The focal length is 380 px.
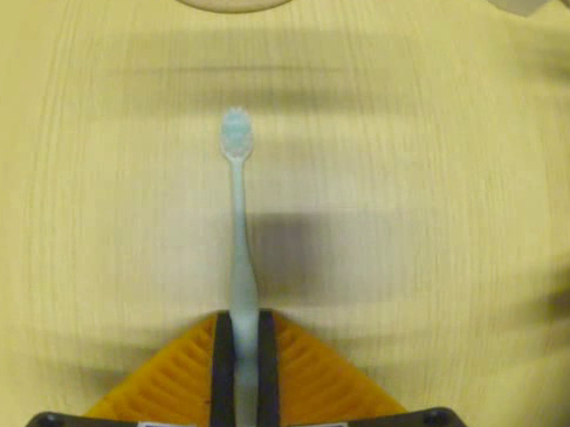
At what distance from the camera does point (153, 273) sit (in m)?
0.140

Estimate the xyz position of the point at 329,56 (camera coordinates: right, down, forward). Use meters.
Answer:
(0.022, -0.080, 0.154)

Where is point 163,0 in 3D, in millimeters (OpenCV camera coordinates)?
(-58, -118, 147)

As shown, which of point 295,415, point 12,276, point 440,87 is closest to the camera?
point 295,415

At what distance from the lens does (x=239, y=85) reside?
148 millimetres

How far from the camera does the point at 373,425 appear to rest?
0.076 metres

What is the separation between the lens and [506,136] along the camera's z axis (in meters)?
0.162

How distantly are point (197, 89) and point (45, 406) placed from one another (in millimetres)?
187

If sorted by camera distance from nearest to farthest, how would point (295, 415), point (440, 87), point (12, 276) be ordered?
point (295, 415) < point (12, 276) < point (440, 87)

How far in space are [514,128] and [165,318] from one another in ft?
0.637

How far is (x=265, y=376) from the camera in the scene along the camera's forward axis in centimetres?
10.5

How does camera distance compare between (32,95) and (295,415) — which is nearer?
(295,415)

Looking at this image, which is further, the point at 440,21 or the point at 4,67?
the point at 440,21

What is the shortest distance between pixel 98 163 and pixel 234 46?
0.084 meters

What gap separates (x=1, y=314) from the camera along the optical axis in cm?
12.9

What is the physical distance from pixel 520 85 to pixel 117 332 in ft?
0.796

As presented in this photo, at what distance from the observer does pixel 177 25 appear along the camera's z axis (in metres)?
0.147

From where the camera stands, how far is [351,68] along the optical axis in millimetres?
155

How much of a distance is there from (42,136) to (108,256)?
0.069m

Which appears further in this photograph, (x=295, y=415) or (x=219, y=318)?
(x=219, y=318)

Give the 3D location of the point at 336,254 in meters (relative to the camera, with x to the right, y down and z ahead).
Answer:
(0.021, 0.019, 0.149)

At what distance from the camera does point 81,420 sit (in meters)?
0.069

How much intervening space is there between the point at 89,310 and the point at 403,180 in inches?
5.76
